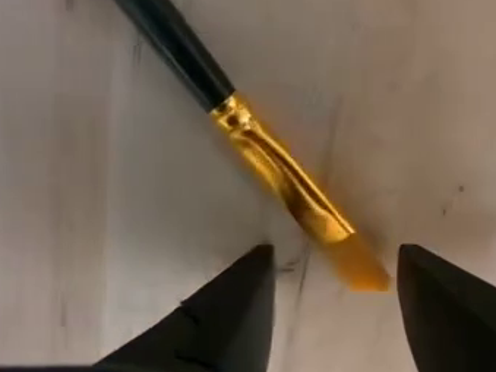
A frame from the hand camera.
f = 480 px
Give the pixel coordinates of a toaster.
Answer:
Toaster not found.
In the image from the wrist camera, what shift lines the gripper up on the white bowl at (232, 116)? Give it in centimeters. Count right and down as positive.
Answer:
No white bowl in view.
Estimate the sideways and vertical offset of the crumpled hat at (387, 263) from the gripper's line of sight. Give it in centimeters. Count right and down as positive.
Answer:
Not in view.
Does this frame include the dark-handled brush?
Answer:
Yes.
